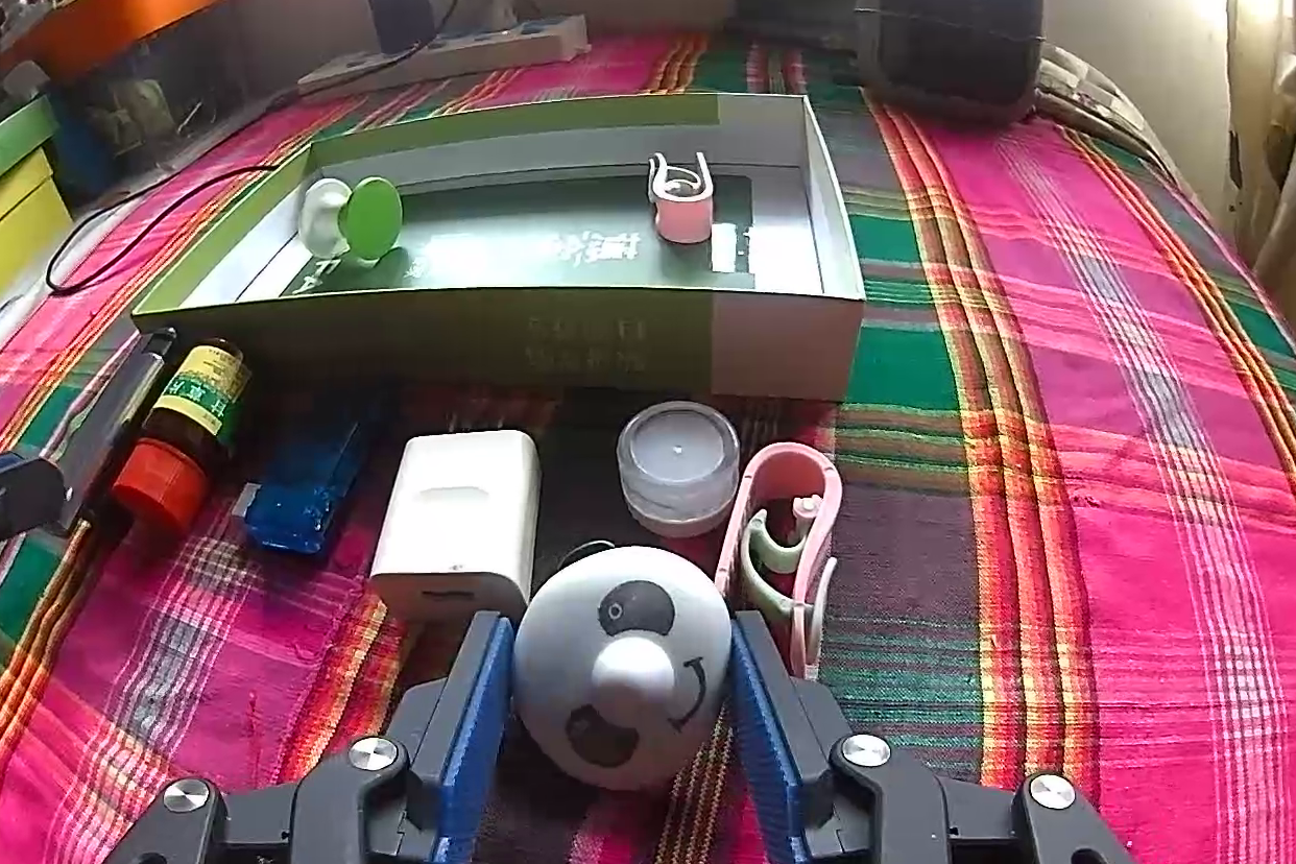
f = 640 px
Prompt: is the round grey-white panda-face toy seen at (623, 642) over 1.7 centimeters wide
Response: yes

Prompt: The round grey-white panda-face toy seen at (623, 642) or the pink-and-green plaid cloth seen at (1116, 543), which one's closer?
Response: the round grey-white panda-face toy

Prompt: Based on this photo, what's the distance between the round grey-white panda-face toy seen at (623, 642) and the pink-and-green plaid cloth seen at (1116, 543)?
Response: 5.1 inches

